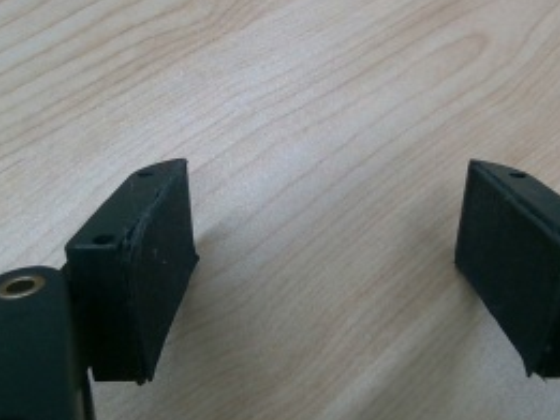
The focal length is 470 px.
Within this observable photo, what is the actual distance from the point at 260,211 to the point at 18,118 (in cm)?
6.9

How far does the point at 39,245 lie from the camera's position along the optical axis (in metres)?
0.108

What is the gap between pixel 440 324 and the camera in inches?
3.85

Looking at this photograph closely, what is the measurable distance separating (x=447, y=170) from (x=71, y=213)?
0.299ft

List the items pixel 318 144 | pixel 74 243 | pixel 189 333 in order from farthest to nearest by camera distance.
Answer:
pixel 318 144 > pixel 189 333 > pixel 74 243

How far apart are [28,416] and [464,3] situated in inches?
5.89

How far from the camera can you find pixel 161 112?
0.124 metres

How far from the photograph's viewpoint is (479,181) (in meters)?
0.088

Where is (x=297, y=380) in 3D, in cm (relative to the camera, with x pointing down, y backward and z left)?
(3.4, -9.3, -0.4)

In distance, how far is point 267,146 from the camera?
0.118 m

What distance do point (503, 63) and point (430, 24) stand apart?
2.4 cm

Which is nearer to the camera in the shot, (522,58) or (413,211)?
(413,211)

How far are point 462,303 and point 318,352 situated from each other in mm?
33

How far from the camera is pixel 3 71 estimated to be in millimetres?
131

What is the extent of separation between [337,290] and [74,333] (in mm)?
56

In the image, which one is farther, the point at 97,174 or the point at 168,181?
the point at 97,174

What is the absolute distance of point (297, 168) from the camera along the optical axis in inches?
4.55

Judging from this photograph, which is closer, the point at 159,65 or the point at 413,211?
the point at 413,211

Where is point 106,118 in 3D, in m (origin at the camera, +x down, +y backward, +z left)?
(-0.024, -0.123, 0.045)

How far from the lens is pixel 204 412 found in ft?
0.299

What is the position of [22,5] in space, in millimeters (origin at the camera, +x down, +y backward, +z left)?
(-61, -142, 77)

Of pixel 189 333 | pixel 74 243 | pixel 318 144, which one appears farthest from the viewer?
pixel 318 144

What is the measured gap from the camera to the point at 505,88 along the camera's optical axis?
0.125 metres
